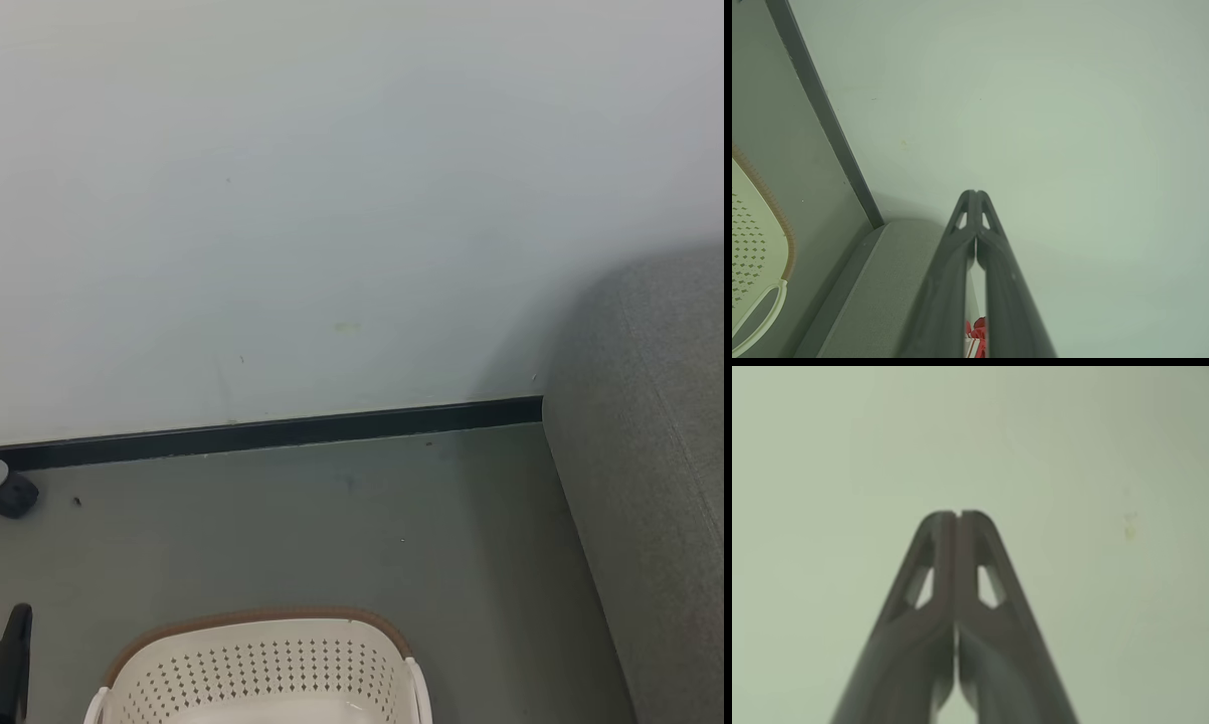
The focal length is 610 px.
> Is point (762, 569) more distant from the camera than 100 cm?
No
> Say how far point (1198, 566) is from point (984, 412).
Around 33.1 cm
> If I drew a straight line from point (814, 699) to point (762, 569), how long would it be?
Around 18.5 cm
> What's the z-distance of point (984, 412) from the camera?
Around 62.0 cm
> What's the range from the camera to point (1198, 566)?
Around 73.5 cm
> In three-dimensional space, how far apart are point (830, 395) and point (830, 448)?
Around 5.5 cm
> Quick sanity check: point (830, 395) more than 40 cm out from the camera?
Yes
